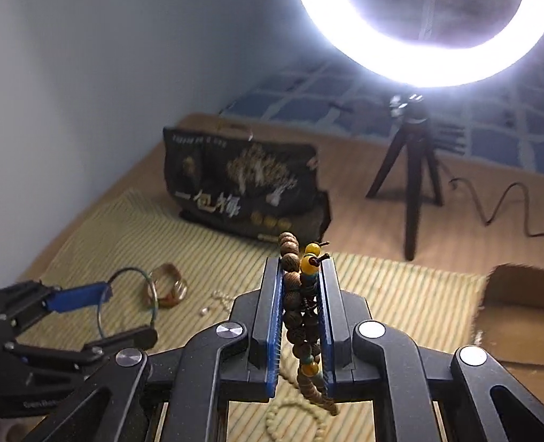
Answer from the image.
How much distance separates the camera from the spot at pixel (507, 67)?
Around 0.234 m.
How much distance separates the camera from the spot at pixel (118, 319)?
Around 0.394 m.
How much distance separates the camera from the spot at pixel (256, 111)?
Around 0.794 m.
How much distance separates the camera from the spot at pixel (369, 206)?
Around 0.480 m.
